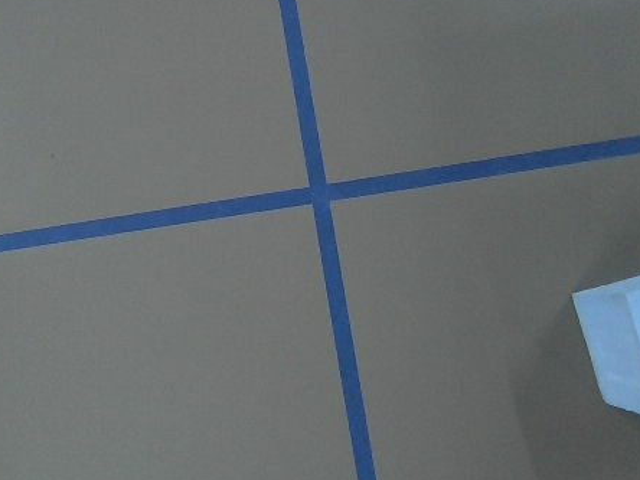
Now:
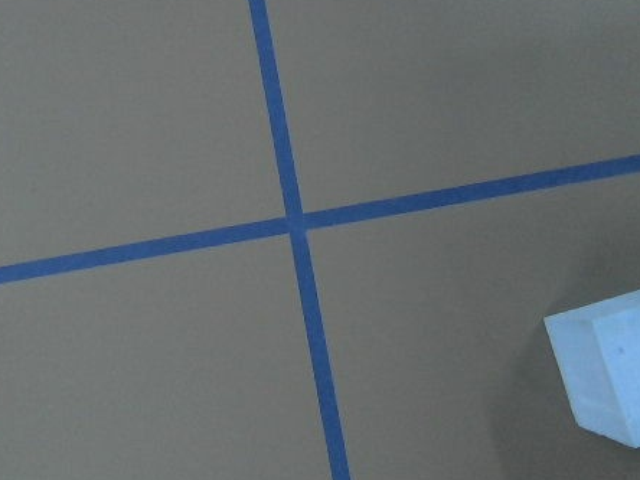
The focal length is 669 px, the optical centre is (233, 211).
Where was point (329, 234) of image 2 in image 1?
[353, 205]
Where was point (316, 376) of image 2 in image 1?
[338, 350]
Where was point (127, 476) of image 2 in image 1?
[144, 447]
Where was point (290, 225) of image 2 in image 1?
[313, 196]
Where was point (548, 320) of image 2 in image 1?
[577, 296]
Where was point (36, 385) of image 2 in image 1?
[52, 354]
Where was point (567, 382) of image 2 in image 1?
[594, 359]
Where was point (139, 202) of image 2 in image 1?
[159, 170]
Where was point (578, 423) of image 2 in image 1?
[605, 399]
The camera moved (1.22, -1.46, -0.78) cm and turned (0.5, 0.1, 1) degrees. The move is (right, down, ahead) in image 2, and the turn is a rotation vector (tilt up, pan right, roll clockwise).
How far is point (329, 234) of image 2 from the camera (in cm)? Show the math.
Same point in image 1: (353, 205)
Lens distortion: small
With the camera's turn undone = (353, 205) rotated by (-0.5, -0.1, -1) degrees = (352, 209)
Parallax in y = 209 - 234 = -25 px
Pixels from centre = 209 - 211 = -2 px
Depth = (focal length × move down - pixels from centre × move ahead) / parallax = (669 × (-1.46) - (-2) × (-0.78)) / (-25) = (-976.74 - 1.56) / (-25) = -978.3 / (-25) = 39.1 cm
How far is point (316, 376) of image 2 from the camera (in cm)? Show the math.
Same point in image 1: (338, 350)
Lens distortion: small
With the camera's turn undone = (338, 350) rotated by (-0.5, -0.1, -1) degrees = (339, 354)
Parallax in x = 339 - 316 = 23 px
Pixels from centre = 339 - 233 = 106 px
Depth = (focal length × move right - pixels from centre × move ahead) / parallax = (669 × 1.22 - 106 × (-0.78)) / 23 = (816.18 - (-82.68)) / 23 = 898.86 / 23 = 39.1 cm
